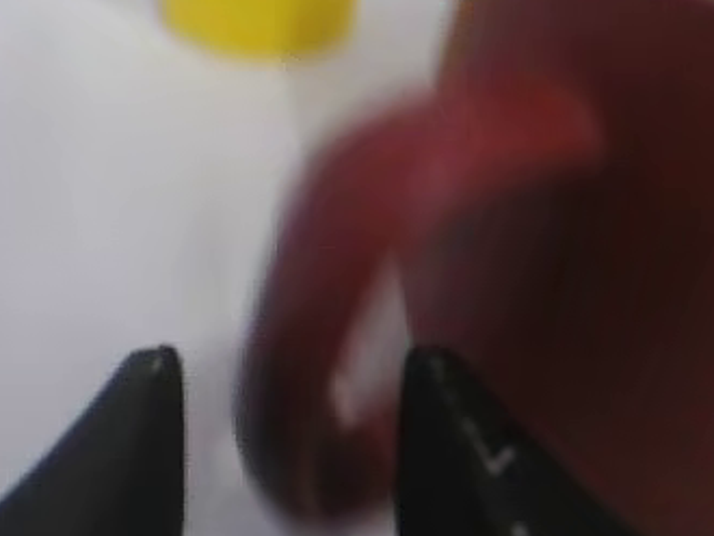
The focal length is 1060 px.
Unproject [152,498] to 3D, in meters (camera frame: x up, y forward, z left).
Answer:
(-0.020, 0.097, 0.018)

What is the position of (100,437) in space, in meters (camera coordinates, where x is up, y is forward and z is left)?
(-0.015, 0.095, 0.023)

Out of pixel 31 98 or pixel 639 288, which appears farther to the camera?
pixel 31 98

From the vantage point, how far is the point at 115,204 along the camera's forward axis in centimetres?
19.4

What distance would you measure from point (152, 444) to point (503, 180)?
4.3cm

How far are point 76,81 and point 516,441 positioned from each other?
154mm

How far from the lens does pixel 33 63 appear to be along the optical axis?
8.88 inches

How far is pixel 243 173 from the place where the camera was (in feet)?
0.672

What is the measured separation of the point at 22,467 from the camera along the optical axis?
151mm

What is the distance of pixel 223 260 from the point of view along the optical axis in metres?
0.186

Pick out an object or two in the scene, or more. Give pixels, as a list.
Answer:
- handle [384,286]

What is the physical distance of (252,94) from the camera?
0.226 meters

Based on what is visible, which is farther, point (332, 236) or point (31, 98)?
point (31, 98)

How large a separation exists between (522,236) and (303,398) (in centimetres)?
3.0

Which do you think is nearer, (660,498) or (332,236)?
(332,236)

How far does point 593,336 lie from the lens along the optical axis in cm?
12.1

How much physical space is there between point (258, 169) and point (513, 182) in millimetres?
103

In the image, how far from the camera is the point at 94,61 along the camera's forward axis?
0.750 ft
